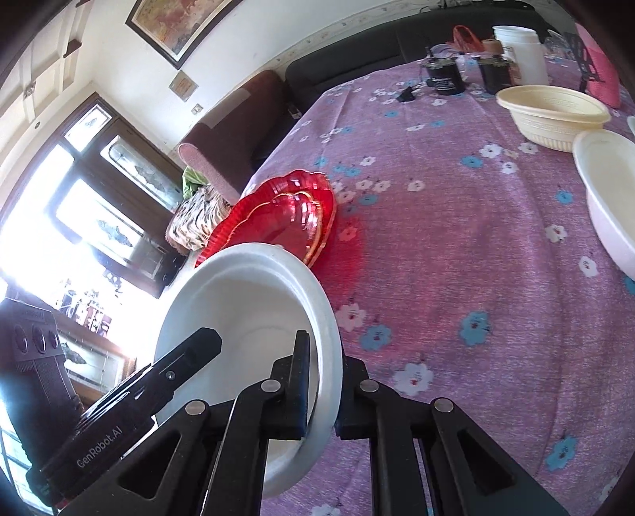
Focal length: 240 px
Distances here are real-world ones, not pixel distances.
the spot at pixel (388, 72) → the spot at pixel (131, 251) length: 3115mm
depth reading for the spot at pixel (476, 122): 209mm
the spot at pixel (131, 251) z distance from camera: 2381mm
estimated 3D distance, the spot at pixel (380, 263) to the spot at pixel (146, 244): 3201mm
farther from viewpoint the spot at pixel (214, 346) vs the spot at pixel (388, 72): The spot at pixel (388, 72)
viewer distance to the spot at pixel (146, 244): 2539mm
depth at the spot at pixel (380, 263): 200mm
